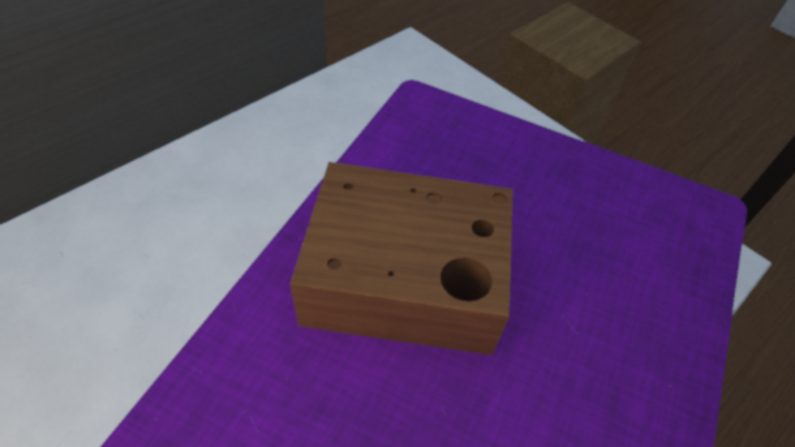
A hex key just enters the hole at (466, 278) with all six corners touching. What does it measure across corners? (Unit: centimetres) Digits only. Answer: 4.2
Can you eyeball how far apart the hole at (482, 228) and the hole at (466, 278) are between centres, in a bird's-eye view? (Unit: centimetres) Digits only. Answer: 5.6
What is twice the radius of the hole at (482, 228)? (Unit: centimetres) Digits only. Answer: 2.0
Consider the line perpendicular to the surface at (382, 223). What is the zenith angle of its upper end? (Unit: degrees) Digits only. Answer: 0
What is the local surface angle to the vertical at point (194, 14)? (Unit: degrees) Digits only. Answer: 0
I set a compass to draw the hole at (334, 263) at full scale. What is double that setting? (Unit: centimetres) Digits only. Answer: 1.2
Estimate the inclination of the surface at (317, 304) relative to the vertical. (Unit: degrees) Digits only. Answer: 0
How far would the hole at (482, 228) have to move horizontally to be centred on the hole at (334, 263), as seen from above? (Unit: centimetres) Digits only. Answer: 13.1
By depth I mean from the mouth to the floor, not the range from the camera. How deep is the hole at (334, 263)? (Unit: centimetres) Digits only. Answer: 0.4
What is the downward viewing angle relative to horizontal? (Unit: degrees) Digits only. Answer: 51
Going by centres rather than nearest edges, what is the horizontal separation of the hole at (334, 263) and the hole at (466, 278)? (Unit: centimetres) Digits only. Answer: 10.7
